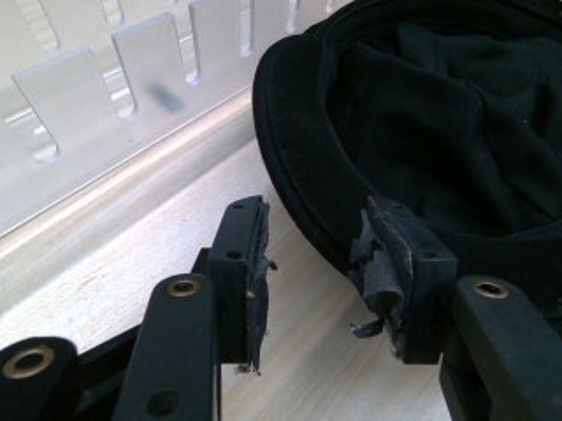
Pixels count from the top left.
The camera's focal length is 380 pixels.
What's the distance between the spot at pixel 390,148 and the spot at pixel 538,214 in millimeters? A rough figure will do. Just the number.
Answer: 75
How far do you reckon the spot at pixel 241,207 is from the spot at pixel 127,253 in millimeters? A rough figure will do. Just the number.
Answer: 91
camera to the spot at pixel 127,253 distance pls
In millimeters, please. A rough figure will do. Just the number.
Answer: 171
Does the spot at pixel 390,148 appear deeper in the image than the spot at pixel 241,207?
Answer: yes
Where along the depth axis is the spot at pixel 202,42, counting from the camera in millimeters? A rough figure will do. Just the number.
Answer: 181
From the camera, how far is the spot at pixel 83,264 in millimeters? A rough figure will do. Just the number.
Answer: 166
the depth at the spot at pixel 538,214 in millimeters? A rough figure will do. Just the number.
Answer: 178
what depth is the spot at pixel 213,195 at
In millimeters, please. A rough figure will do. Just the number.
Answer: 195
